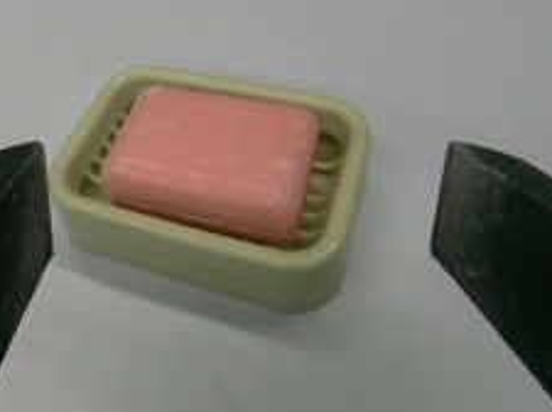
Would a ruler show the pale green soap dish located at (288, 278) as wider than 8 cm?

Yes

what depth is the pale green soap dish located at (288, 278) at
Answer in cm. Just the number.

19

